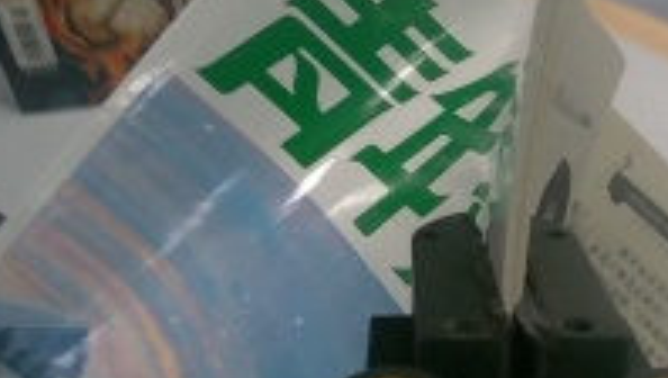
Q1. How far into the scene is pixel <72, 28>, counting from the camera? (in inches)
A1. It's about 15.7 inches away.

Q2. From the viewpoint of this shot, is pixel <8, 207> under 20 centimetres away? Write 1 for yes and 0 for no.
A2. 0

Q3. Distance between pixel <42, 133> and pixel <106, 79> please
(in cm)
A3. My estimate is 4.3 centimetres.

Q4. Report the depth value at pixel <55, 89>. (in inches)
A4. It's about 16.3 inches away.

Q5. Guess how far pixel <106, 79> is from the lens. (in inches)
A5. I'd estimate 16.4 inches.

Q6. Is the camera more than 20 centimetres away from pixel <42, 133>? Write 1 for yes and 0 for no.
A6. 1

